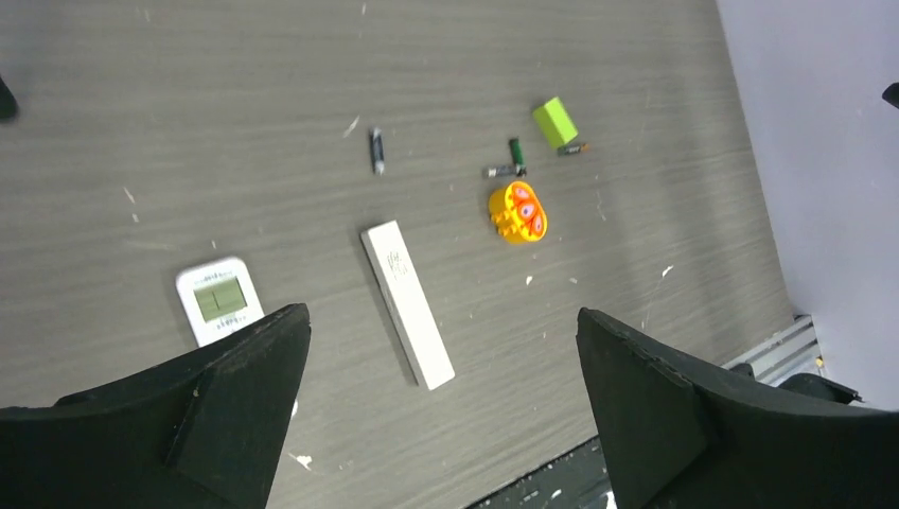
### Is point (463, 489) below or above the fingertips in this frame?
below

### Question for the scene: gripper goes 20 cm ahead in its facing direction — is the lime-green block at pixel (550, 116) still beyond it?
yes

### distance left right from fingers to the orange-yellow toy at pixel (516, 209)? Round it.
right 7 cm

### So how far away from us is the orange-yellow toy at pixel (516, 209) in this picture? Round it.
around 47 cm

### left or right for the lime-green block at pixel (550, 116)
right

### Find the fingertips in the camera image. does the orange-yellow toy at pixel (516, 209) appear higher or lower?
higher

